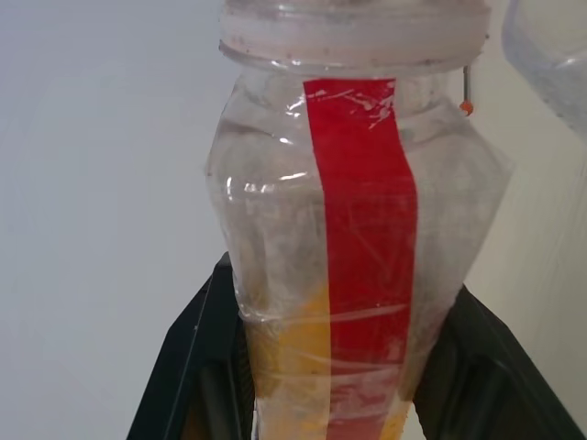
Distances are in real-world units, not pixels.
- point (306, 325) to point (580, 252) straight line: 0.24 m.
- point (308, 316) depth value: 0.06 m.
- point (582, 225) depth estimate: 0.23 m.
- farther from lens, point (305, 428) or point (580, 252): Point (580, 252).
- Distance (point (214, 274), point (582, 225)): 0.25 m.
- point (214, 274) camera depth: 0.07 m.
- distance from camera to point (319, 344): 0.06 m.
